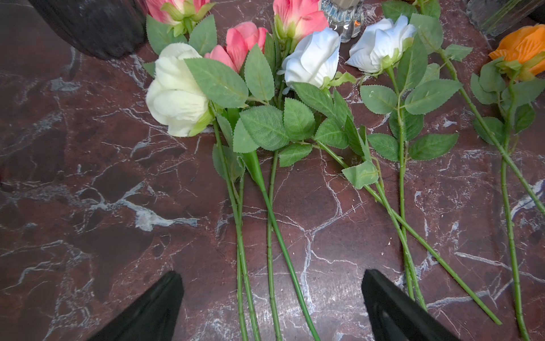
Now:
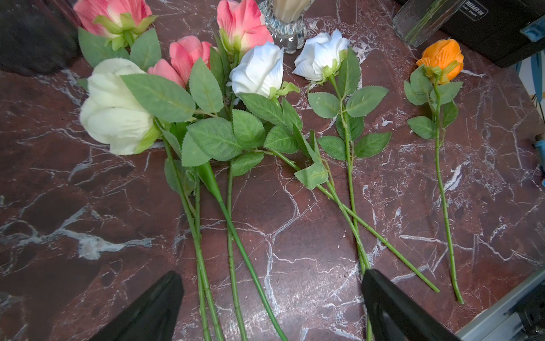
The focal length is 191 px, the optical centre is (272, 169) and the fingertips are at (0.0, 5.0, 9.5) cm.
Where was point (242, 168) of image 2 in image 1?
[289, 159]
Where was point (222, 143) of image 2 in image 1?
[271, 132]
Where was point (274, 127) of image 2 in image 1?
[326, 119]
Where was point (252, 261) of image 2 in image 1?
[290, 255]
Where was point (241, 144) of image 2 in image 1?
[289, 135]
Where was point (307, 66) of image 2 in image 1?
[364, 56]
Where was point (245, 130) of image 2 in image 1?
[295, 120]
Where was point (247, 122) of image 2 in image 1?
[298, 112]
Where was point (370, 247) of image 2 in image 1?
[419, 260]
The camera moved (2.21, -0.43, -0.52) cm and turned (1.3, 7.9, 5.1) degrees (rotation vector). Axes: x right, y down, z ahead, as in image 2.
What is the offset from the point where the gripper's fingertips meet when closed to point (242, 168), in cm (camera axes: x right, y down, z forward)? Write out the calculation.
Same point in image 1: (289, 159)
Lens distortion: small
Corrected for the turn = (289, 159) rotated by (-1.3, -7.9, -5.1) degrees = (262, 163)
Disparity in x = 262 − 242 = 20 px
Pixels from centre = 262 − 272 = -10 px
Depth = (focal length × move right − pixels from centre × move ahead) ÷ disparity = (191 × 2.21 − (-10) × (-0.52)) ÷ 20 = (422.11 − 5.2) ÷ 20 = 416.91 ÷ 20 = 20.8 cm
Right of the camera = (x − centre x) × depth ÷ focal length = (242 − 272) × 20.8 ÷ 191 = -3.3 cm
Down from the camera = (y − centre y) × depth ÷ focal length = (168 − 169) × 20.8 ÷ 191 = -0.1 cm
Offset = (right, down, depth) − fingertips = (-3.3, -0.1, 20.8) − (0.0, 5.0, 9.5) = (-3.3, -5.1, 11.3) cm
If I closed now, would that point be between the fingertips? no
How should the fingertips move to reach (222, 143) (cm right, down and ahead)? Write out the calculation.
Same point in image 1: (271, 132)
Lens distortion: small
Corrected for the turn = (271, 132) rotated by (-1.3, -7.9, -5.1) degrees = (241, 137)
Disparity in x = 241 − 222 = 19 px
Pixels from centre = 241 − 272 = -31 px
Depth = (focal length × move right − pixels from centre × move ahead) ÷ disparity = (191 × 2.21 − (-31) × (-0.52)) ÷ 19 = (422.11 − 16.12) ÷ 19 = 405.99 ÷ 19 = 21.4 cm
Right of the camera = (x − centre x) × depth ÷ focal length = (222 − 272) × 21.4 ÷ 191 = -5.6 cm
Down from the camera = (y − centre y) × depth ÷ focal length = (143 − 169) × 21.4 ÷ 191 = -2.9 cm
Offset = (right, down, depth) − fingertips = (-5.6, -2.9, 21.4) − (0.0, 5.0, 9.5) = (-5.6, -7.9, 11.9) cm
If I closed now, would that point be between the fingertips? no
